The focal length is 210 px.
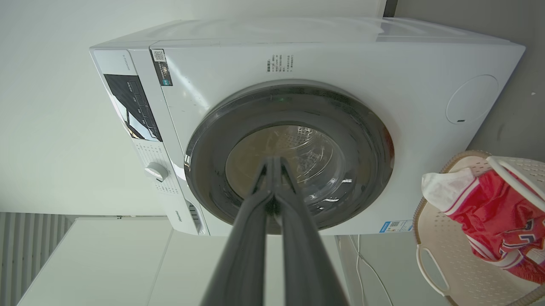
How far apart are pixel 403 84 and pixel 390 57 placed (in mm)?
66

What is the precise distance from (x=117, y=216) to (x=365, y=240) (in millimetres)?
1833

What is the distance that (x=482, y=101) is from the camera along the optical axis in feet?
1.412

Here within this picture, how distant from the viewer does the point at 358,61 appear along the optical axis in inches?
14.91

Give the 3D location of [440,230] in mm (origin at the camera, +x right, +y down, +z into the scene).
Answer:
(432, 203, 521)

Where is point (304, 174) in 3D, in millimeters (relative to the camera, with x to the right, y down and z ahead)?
(99, 72, 623)

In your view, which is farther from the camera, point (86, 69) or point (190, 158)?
point (86, 69)

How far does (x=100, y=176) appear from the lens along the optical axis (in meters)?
1.381

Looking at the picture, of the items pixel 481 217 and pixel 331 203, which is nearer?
pixel 481 217

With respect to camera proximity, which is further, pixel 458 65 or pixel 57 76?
pixel 57 76

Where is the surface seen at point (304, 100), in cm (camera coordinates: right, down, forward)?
(6.0, -9.0, 37.9)

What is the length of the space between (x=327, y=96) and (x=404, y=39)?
186mm

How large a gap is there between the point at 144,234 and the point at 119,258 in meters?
0.207

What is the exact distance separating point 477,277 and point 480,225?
5.73 inches

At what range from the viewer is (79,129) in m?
1.160

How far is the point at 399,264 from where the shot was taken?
861mm

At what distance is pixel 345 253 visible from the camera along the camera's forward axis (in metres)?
1.376

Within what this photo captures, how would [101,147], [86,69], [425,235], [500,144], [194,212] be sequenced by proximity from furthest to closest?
[101,147] > [86,69] > [194,212] > [425,235] > [500,144]

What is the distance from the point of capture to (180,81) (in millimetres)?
397

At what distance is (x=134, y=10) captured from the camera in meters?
0.824

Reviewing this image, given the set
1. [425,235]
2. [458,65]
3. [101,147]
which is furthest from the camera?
[101,147]

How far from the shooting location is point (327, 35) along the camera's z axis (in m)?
0.418

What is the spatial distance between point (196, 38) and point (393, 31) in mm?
422
